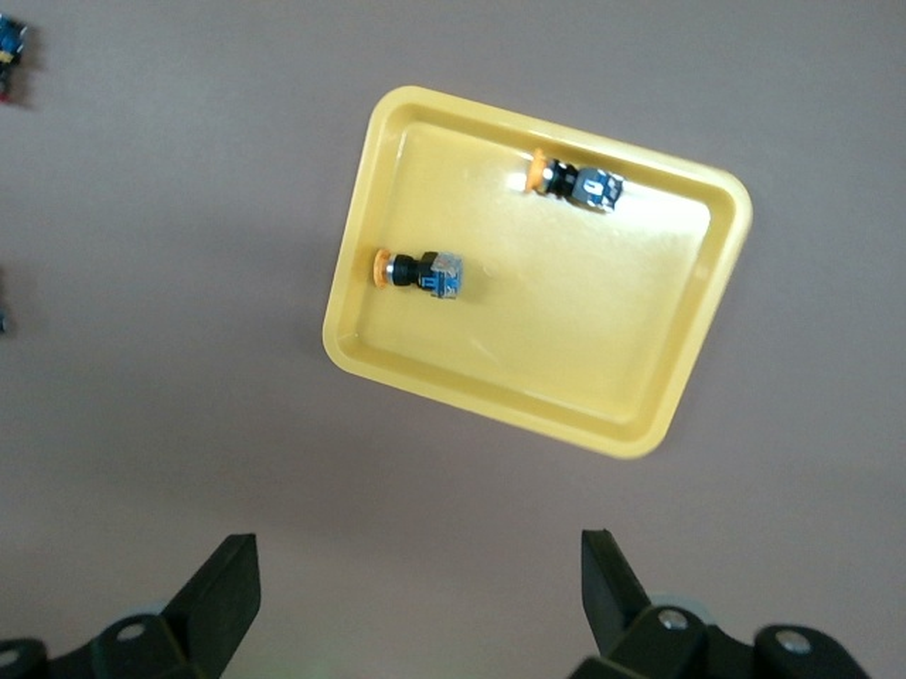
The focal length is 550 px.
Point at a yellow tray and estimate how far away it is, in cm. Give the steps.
Pixel: (571, 335)
Edge pixels: (347, 223), (708, 324)
Apparent size = sqrt((708 - 347)^2 + (324 - 223)^2) = 375 px
True size ≈ 32.9 cm
Depth = focal length * true size / apparent size = 550 * 32.9 / 375 = 48.3 cm
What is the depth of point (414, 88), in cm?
46.1
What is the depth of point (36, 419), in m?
0.62
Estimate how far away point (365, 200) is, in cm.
48.7
